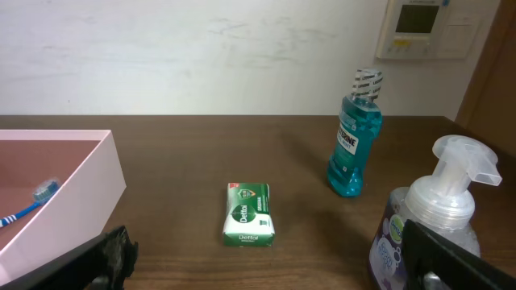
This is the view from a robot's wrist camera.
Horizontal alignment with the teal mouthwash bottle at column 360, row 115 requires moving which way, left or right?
Right.

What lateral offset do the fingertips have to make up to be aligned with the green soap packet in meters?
0.010 metres to the left.

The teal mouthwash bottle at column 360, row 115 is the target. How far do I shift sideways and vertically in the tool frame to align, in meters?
0.130 metres to the right and 0.032 metres down.

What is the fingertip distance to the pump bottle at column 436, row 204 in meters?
~0.166 metres.

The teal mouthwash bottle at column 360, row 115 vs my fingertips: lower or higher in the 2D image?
Higher.

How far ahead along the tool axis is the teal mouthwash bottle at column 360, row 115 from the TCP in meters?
~0.243 metres.

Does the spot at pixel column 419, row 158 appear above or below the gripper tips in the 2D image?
Above.

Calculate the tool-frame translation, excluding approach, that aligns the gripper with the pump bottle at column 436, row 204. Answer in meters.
0.134 metres to the right and 0.049 metres down.

